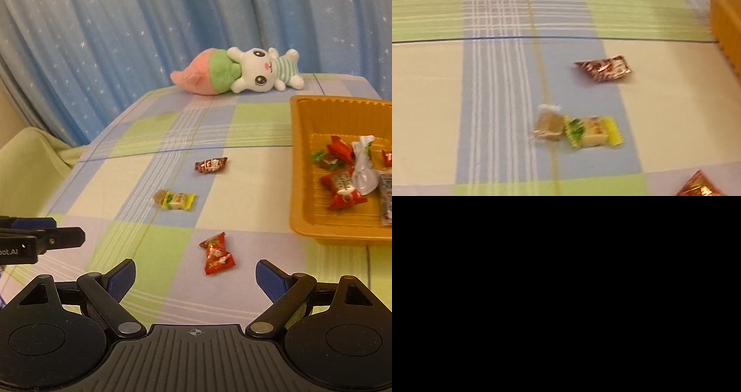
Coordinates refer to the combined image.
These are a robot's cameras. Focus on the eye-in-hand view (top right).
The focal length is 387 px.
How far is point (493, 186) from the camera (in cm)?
28.3
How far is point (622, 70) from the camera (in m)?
0.366
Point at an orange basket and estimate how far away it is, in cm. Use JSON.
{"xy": [739, 43], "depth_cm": 36.6}
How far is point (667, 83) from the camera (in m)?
0.380
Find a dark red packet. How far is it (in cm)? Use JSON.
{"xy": [605, 68], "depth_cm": 36.1}
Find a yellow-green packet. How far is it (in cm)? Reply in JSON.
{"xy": [592, 131], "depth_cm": 31.2}
